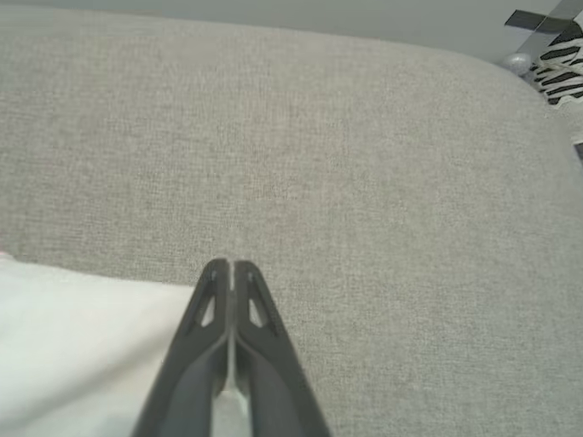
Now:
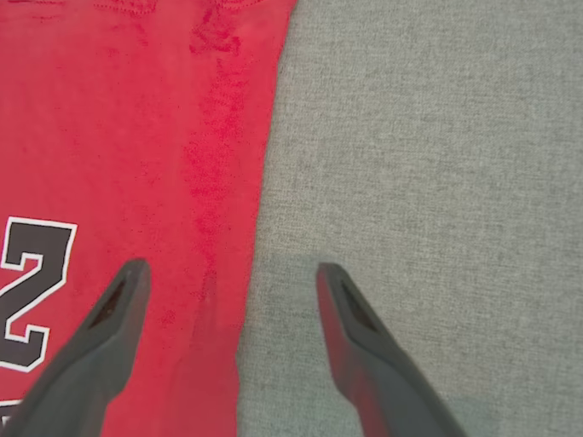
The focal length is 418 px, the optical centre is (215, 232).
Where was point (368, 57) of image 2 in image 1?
[124, 66]
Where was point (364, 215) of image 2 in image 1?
[112, 169]
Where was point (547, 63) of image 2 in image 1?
[250, 77]
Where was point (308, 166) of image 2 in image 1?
[68, 134]
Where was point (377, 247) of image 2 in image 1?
[122, 192]
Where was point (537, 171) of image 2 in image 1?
[244, 140]
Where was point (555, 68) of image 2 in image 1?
[255, 80]
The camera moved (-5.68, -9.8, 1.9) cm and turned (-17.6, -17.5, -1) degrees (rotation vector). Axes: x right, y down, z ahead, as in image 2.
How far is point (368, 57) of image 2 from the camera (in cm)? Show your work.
Same point in image 1: (124, 66)
Lens distortion: small
Without the rotation = (124, 66) rotated by (17.6, 17.5, 1) degrees = (254, -105)
Parallax in y = -105 - 57 = -162 px
Pixels from centre = -105 - 232 = -337 px
Depth = (focal length × move down - pixels from centre × move ahead) / parallax = (418 × (-9.8) - (-337) × 1.9) / (-162) = (-4096.4 - (-640.3)) / (-162) = -3456.1 / (-162) = 21.3 cm
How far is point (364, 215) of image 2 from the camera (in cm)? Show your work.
Same point in image 1: (112, 169)
Lens distortion: small
Without the rotation = (112, 169) rotated by (17.6, 17.5, 1) degrees = (241, 29)
Parallax in y = 29 - 215 = -186 px
Pixels from centre = 29 - 232 = -203 px
Depth = (focal length × move down - pixels from centre × move ahead) / parallax = (418 × (-9.8) - (-203) × 1.9) / (-186) = (-4096.4 - (-385.7)) / (-186) = -3710.7 / (-186) = 19.9 cm
